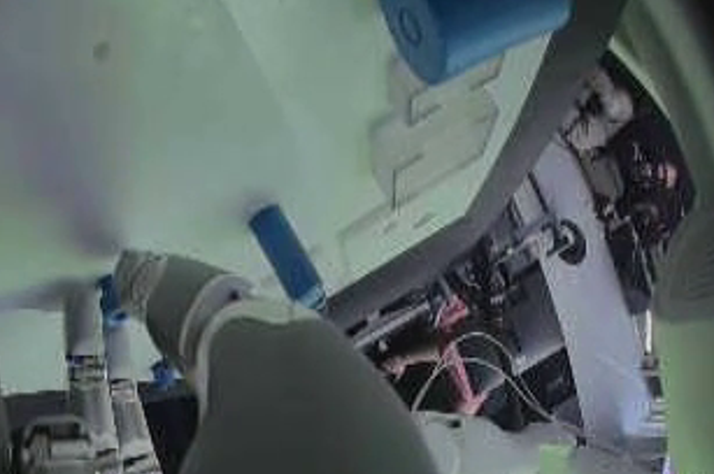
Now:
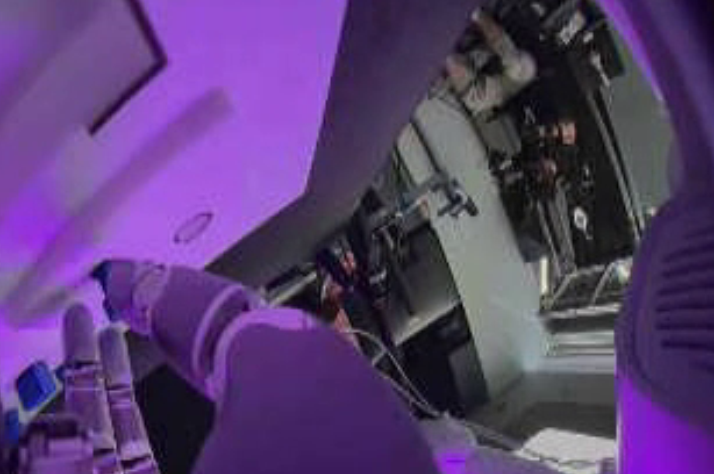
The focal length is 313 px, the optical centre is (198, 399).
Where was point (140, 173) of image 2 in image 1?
[429, 184]
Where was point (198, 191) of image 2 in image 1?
[432, 201]
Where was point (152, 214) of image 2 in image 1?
[417, 207]
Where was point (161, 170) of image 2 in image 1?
[432, 186]
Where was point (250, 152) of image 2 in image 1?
[456, 185]
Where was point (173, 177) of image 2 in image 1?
[432, 191]
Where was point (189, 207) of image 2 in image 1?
[425, 209]
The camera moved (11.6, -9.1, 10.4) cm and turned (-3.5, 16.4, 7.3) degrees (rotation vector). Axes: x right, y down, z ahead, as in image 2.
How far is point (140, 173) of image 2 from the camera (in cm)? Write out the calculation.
In image 1: (429, 184)
Lens distortion: too large to triangulate
Depth: about 9.6 cm
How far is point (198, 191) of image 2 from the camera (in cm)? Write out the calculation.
In image 1: (432, 201)
Lens distortion: too large to triangulate
Depth: about 13.4 cm
